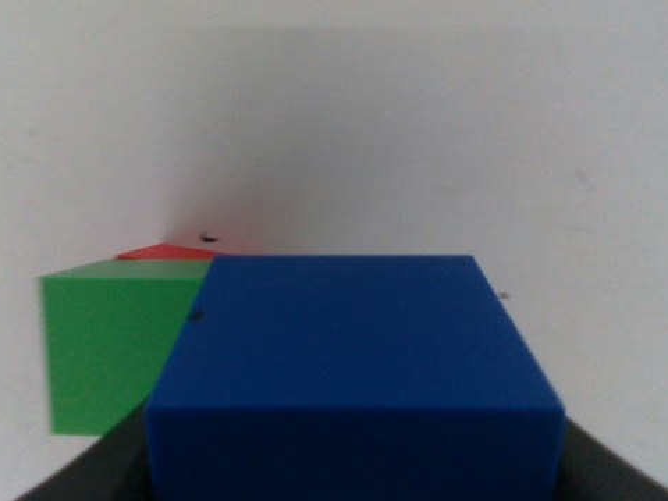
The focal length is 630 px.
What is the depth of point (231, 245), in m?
0.28
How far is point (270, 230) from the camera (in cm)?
27.6
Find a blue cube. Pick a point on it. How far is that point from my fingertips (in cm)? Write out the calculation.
Where the fingertips would meet: pixel (337, 423), depth ≈ 11.9 cm
Blue cube: pixel (355, 388), depth ≈ 7.9 cm
Forward = object depth − fingertip depth = 7.9 − 11.9 = -4.0 cm
Right of the fingertips ≈ 0.0 cm
Down from the fingertips ≈ -1.5 cm
Distance = √(forward² + right² + down²) = √((-4.0)² + 0.0² + (-1.5)²) = 4.3 cm
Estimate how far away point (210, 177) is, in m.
0.28
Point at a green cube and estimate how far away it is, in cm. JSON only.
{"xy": [117, 301], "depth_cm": 17.7}
